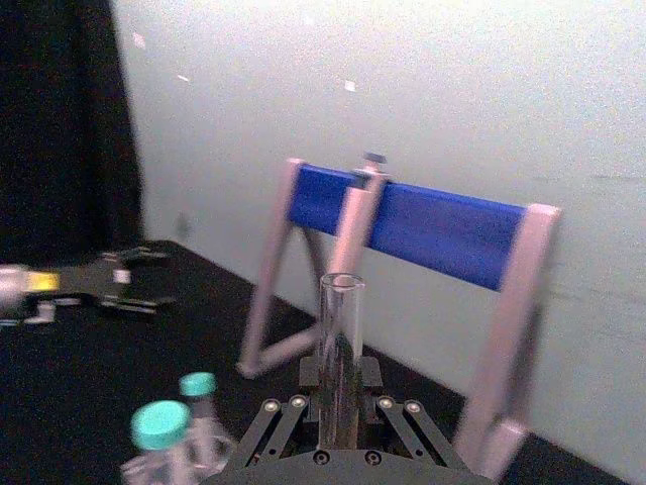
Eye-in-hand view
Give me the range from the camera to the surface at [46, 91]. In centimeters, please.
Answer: Around 86.9 centimeters
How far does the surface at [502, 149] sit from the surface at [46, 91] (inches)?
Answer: Around 37.3 inches
